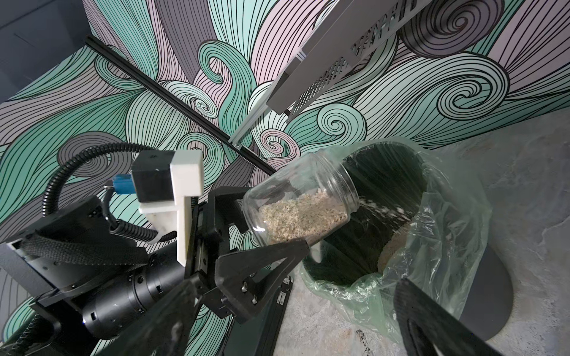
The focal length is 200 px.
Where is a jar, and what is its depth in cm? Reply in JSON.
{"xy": [303, 202], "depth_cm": 19.7}
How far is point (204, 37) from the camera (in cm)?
52.8
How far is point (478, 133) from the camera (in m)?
0.456
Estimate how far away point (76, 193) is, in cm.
60.2
